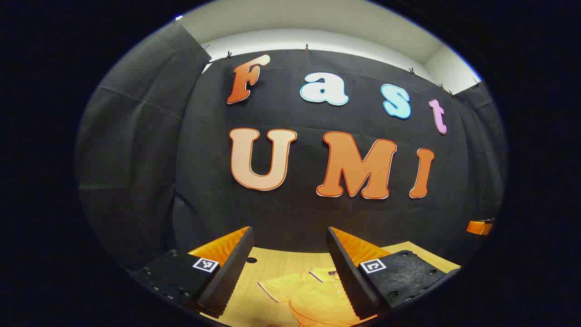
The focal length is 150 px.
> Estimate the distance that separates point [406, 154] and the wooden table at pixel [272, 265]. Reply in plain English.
The real-world distance between point [406, 154] and the wooden table at pixel [272, 265] is approximately 0.893 meters.
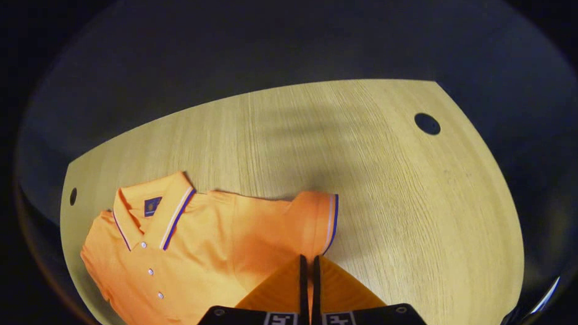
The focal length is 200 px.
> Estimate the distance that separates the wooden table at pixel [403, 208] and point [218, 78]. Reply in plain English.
The real-world distance between the wooden table at pixel [403, 208] and point [218, 78] is approximately 0.357 meters.
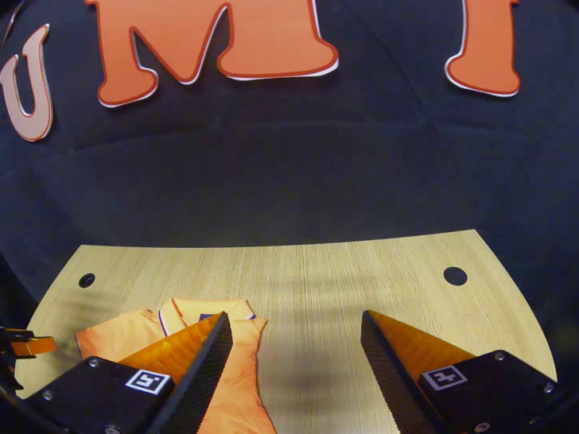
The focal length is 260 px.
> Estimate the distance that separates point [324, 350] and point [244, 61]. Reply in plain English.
The real-world distance between point [324, 350] and point [244, 61] is approximately 0.472 meters.
